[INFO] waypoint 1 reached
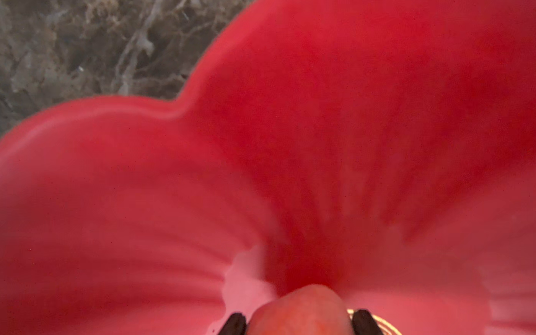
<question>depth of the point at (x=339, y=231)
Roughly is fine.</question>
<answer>Approximately 10 cm</answer>
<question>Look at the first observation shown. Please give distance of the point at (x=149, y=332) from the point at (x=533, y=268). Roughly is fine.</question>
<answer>Approximately 14 cm</answer>
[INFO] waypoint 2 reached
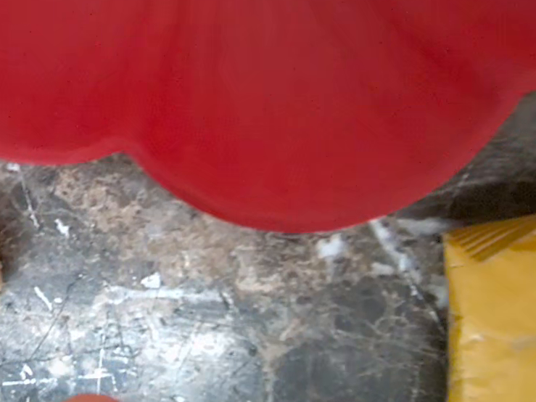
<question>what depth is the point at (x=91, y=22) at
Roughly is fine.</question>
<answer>Approximately 13 cm</answer>
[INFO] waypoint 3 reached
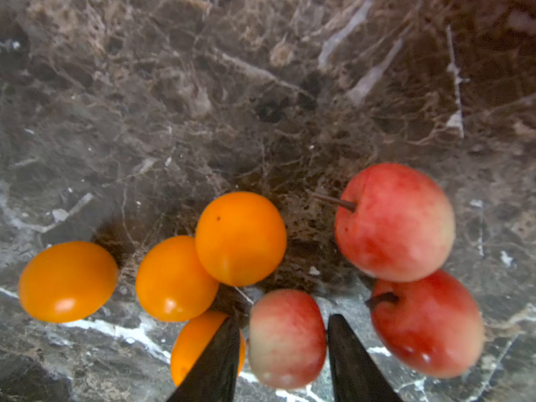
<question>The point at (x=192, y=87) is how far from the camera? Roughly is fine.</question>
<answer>Approximately 9 cm</answer>
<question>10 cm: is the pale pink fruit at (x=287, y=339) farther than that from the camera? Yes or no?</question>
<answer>No</answer>
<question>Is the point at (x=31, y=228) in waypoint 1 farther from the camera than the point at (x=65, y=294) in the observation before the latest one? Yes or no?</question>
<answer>No</answer>
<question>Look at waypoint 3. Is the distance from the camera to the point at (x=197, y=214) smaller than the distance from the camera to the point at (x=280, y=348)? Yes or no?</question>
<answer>No</answer>
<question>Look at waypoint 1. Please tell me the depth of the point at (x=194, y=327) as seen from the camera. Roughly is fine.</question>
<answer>Approximately 12 cm</answer>
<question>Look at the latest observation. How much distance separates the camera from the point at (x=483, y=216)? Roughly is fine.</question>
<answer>Approximately 8 cm</answer>
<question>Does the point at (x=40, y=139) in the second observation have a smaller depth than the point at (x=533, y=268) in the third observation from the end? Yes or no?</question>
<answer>No</answer>
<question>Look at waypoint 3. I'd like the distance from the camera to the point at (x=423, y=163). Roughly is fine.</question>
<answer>Approximately 8 cm</answer>
